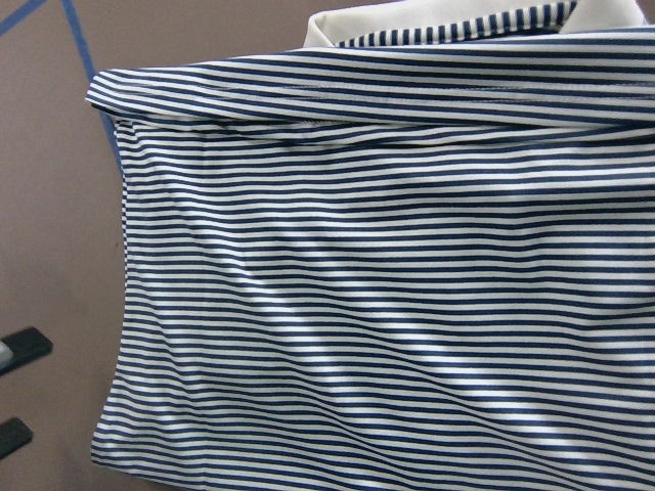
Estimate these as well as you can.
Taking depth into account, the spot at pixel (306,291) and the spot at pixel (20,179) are 254 millimetres apart.
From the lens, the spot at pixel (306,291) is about 301 millimetres away.
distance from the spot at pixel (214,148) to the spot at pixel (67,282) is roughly 162 millimetres
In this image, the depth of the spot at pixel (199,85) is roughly 307 millimetres.
